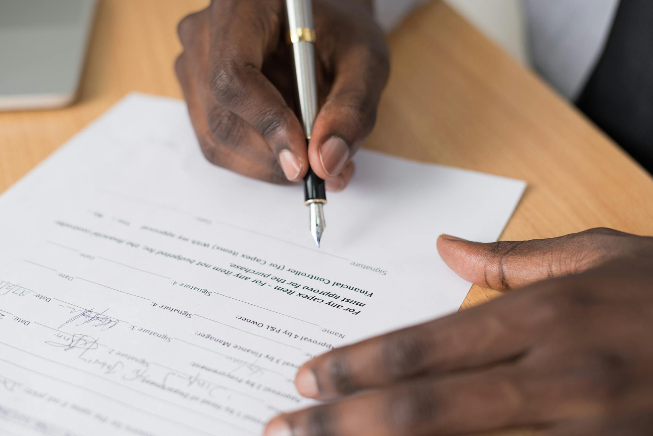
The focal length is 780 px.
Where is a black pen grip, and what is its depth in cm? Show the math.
Location: (313, 186)
Endpoints: (306, 139), (317, 199)
Span in pixels = √((317 − 306)² + (199 − 139)²) = 61 px
Real span ≈ 2.8 cm
Depth = focal length × real span ÷ span in pixels = 780 × 2.8 ÷ 61 = 35.8 cm
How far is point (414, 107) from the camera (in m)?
0.46
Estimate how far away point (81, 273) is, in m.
0.34
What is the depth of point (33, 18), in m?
0.49
